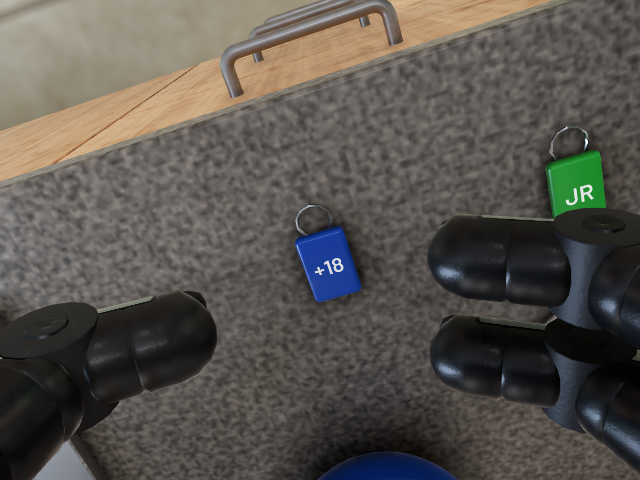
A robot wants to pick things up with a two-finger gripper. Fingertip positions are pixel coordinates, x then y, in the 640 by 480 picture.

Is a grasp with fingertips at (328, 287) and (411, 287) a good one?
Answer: No

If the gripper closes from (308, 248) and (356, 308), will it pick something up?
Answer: No

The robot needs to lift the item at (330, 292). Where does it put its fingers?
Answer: [[289, 273], [368, 250]]

